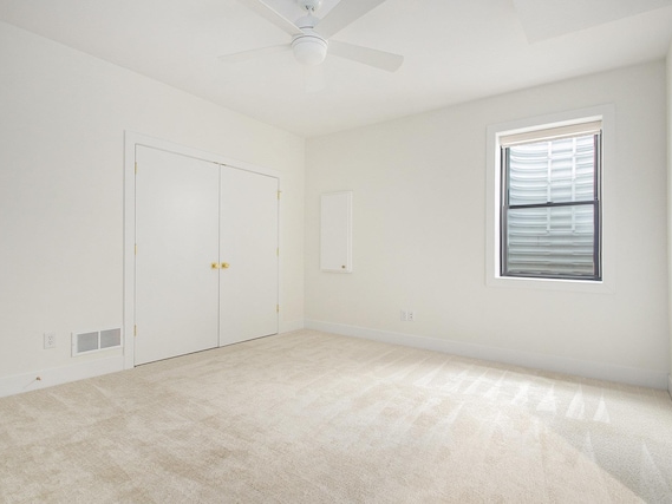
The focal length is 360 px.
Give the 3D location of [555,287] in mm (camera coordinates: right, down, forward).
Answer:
(2057, 332, 3432)

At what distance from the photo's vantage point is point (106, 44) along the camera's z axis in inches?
113

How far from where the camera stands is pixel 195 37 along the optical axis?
2.75 m

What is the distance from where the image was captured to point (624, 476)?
5.88 feet

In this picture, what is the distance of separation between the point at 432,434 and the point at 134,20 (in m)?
3.44

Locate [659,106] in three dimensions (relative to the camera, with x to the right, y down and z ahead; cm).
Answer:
(264, -119, 301)

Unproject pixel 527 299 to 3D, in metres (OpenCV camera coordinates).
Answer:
(1.87, 0.46, 3.59)

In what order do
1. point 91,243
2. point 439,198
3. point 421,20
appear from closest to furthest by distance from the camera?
point 421,20 → point 91,243 → point 439,198

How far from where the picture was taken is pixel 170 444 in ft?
6.56

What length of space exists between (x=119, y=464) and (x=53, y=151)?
96.6 inches

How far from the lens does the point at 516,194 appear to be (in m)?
3.86

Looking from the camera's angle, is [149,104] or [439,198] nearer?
[149,104]

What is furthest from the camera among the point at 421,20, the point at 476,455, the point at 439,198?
the point at 439,198

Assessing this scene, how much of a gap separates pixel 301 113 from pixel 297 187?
114cm

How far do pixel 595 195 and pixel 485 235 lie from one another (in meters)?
1.01

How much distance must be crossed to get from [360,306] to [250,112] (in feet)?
8.99

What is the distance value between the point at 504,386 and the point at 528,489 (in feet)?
4.62

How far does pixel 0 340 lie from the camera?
2604 mm

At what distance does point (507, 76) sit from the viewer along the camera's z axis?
10.9ft

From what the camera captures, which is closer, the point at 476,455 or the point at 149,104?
the point at 476,455

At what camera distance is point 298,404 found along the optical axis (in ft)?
8.42

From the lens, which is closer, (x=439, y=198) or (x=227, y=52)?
(x=227, y=52)

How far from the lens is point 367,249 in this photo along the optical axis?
4654 mm
